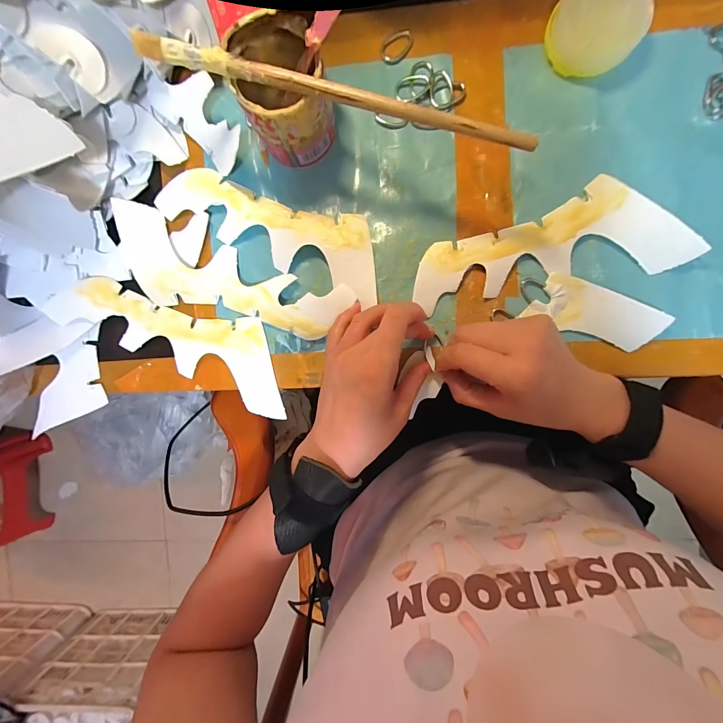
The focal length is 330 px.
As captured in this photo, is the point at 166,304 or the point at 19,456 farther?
the point at 19,456

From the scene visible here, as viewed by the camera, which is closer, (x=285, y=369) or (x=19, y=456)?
(x=285, y=369)

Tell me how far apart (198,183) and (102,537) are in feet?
4.563

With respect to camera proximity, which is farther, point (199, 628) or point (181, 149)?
point (181, 149)

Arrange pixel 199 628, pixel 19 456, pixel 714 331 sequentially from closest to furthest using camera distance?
1. pixel 199 628
2. pixel 714 331
3. pixel 19 456

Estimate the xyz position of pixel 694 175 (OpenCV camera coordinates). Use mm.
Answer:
(271, -151, 266)

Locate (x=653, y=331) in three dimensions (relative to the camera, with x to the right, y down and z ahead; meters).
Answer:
(0.243, -0.025, 0.272)

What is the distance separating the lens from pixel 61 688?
0.858 metres

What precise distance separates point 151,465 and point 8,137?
97.3 cm

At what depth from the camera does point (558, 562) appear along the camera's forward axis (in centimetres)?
19.2

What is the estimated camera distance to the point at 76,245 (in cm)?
28.5

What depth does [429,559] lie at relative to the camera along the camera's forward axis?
0.208 meters

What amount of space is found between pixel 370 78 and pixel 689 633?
413 millimetres

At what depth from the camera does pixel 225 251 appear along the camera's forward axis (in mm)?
294

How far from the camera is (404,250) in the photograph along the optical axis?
11.19 inches

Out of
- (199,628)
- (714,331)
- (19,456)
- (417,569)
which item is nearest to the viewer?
(417,569)

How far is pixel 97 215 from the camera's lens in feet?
0.923

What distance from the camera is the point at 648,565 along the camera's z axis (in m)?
0.177

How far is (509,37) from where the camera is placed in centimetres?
26.8

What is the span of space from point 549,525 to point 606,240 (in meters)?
0.230

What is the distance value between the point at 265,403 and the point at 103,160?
24.1cm

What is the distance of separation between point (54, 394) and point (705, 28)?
0.642m

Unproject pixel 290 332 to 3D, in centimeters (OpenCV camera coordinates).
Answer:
(-6.4, -2.6, 29.4)
